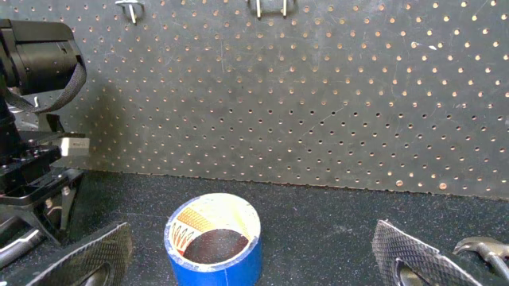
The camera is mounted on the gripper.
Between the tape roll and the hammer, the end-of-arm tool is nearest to the tape roll.
